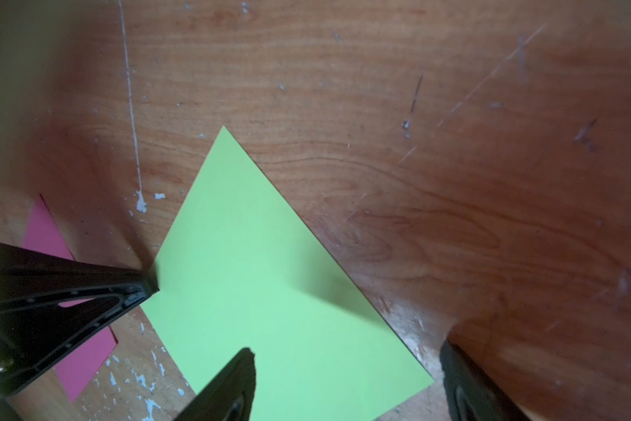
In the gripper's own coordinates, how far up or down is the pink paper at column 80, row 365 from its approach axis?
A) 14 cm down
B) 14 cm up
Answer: A) 14 cm down
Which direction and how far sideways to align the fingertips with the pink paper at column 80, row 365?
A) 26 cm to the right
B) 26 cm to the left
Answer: B) 26 cm to the left
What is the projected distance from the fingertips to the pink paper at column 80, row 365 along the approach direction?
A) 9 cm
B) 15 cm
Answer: A) 9 cm
